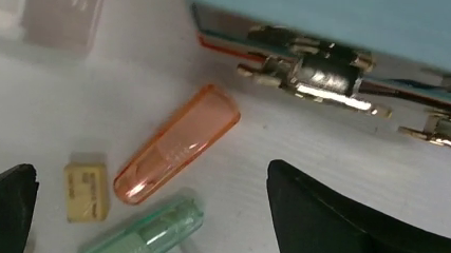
Going sideways from the left border of the picture to the yellow eraser, would the path cross the orange cap at [209, 114]'s horizontal position?

No.

If a banner gradually covered the image from the bottom up, which of the yellow eraser or the orange cap at [209, 114] would be hidden first?

The yellow eraser.

Which word wrongly describes where the yellow eraser is relative to the orange cap at [209, 114], right or left?

Right.

